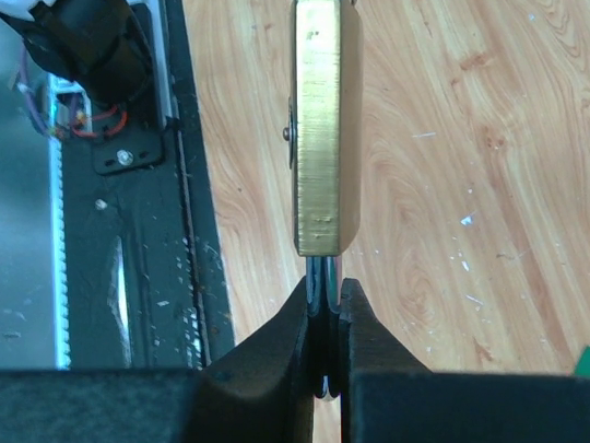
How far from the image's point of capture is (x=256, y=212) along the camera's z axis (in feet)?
1.477

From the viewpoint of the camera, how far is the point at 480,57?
1.495 feet

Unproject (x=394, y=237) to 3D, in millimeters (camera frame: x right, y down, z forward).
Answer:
(91, 15, 417)

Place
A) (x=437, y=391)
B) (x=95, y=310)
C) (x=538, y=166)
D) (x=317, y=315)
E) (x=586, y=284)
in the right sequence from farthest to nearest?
(x=95, y=310) > (x=538, y=166) > (x=586, y=284) > (x=317, y=315) > (x=437, y=391)

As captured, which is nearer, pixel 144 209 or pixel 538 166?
pixel 538 166

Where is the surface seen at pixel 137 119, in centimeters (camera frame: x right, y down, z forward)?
(-15.7, -10.2, 49.7)

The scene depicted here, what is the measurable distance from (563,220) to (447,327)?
14.2 centimetres

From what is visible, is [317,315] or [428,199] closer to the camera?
[317,315]

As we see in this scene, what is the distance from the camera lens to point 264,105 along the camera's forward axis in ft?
1.588

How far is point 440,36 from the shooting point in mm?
471

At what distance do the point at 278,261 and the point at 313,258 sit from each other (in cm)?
33.1

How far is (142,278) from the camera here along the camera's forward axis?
1.477 ft

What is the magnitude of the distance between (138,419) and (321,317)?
0.257 ft

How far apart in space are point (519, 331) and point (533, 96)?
0.227m

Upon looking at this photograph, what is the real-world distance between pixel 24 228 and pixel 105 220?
0.083 m

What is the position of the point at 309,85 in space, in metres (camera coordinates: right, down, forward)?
(0.003, -0.026, 0.090)

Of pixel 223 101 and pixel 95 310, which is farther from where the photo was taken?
pixel 223 101

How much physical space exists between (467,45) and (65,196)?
1.408 ft

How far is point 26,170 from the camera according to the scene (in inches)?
20.04

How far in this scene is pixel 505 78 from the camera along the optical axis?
1.456 ft

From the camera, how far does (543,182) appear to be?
1.330 feet

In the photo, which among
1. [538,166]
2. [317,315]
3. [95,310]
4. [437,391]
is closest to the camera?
[437,391]

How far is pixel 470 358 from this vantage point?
1.225ft
